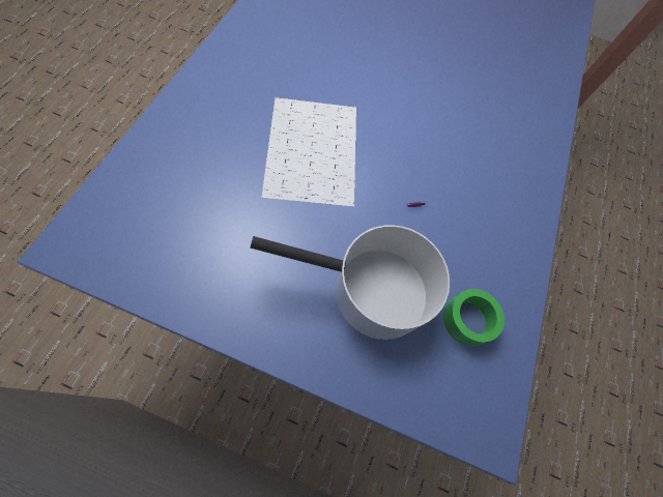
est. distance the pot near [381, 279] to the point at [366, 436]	101.6 centimetres
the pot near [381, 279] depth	81.0 centimetres
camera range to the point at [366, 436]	155.0 centimetres
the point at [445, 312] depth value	78.7 centimetres
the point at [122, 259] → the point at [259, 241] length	31.3 centimetres
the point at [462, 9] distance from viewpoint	121.5 centimetres
